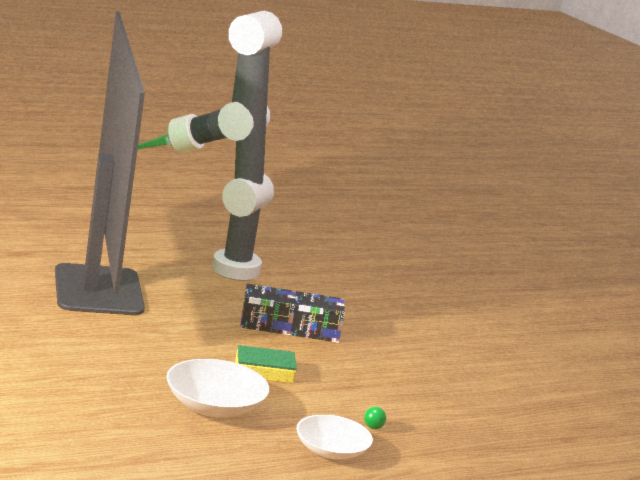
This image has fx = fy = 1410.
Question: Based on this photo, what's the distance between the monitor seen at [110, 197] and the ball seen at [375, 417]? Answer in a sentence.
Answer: It comes to 0.69 metres.

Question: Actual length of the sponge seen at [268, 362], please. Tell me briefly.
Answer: 0.11 metres end to end.

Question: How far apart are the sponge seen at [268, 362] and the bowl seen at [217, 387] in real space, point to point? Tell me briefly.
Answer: Around 0.12 metres.

